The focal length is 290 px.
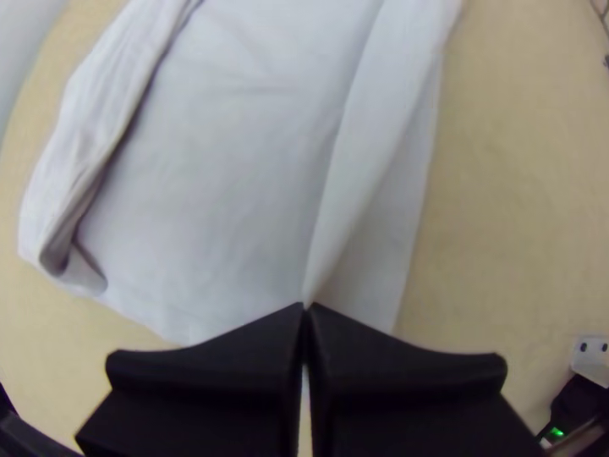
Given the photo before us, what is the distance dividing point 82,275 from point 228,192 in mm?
130

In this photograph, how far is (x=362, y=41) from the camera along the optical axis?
0.170 m

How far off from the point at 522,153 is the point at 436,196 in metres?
0.078

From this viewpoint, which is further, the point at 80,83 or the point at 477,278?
the point at 80,83

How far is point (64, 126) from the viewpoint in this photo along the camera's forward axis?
0.194 m

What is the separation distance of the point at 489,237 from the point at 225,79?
201mm

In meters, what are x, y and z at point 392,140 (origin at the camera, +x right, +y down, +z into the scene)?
(0.052, -0.053, 0.163)

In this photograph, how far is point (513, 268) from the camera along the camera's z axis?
151 mm

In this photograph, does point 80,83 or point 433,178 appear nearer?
point 433,178

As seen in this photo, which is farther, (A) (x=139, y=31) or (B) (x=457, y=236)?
(A) (x=139, y=31)

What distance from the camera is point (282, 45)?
175 millimetres

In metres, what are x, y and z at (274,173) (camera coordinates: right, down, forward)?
(-0.018, -0.032, 0.170)

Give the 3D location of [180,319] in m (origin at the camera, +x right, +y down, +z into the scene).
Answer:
(-0.080, 0.058, 0.170)

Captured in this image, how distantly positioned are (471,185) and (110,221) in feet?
0.809

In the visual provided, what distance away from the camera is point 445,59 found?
0.163 metres

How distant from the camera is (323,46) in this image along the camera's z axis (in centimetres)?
17.2

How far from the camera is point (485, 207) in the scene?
0.156 m

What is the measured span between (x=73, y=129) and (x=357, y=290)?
0.891ft

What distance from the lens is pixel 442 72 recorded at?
0.163 m

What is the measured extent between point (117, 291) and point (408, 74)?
0.250 metres

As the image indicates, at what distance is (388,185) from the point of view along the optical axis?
0.162m
